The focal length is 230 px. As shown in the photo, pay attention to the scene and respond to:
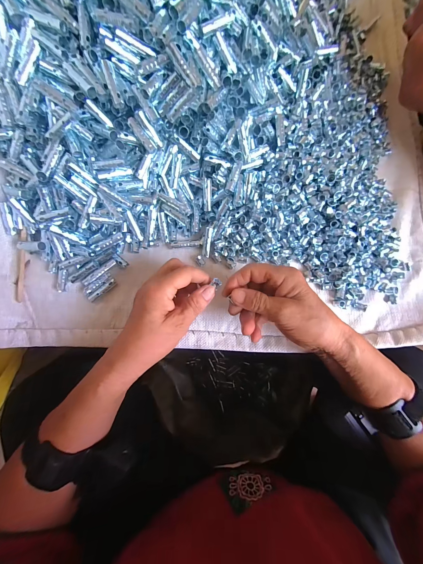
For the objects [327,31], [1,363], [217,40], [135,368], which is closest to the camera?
[135,368]

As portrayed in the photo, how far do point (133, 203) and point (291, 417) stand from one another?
1.465 ft

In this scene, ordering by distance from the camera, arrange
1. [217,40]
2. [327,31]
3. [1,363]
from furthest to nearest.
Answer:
1. [1,363]
2. [327,31]
3. [217,40]

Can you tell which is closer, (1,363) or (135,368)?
(135,368)

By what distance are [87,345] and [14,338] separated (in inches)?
3.55

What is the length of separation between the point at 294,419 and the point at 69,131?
1.766 feet

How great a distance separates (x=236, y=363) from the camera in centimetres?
60.7

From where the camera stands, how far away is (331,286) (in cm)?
32.2

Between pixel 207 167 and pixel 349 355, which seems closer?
pixel 349 355

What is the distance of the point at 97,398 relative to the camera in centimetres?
21.5

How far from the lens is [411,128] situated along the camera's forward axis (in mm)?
389

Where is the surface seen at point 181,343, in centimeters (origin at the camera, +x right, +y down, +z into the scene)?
(-3.7, 7.7, 29.2)

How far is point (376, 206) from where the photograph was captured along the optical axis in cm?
33.7

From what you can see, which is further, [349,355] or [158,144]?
[158,144]

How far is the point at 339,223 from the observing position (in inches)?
11.81

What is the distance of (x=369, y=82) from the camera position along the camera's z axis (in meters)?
0.401

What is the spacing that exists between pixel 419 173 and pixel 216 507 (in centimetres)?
56.0

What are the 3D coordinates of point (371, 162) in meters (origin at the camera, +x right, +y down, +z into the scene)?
(0.247, -0.183, 0.359)

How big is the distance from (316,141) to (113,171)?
26.7 cm

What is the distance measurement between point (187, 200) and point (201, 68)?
5.35 inches

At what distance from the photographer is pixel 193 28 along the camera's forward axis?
24.5 cm

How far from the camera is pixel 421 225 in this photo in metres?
0.358

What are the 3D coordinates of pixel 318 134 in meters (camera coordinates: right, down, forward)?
(0.146, -0.201, 0.317)
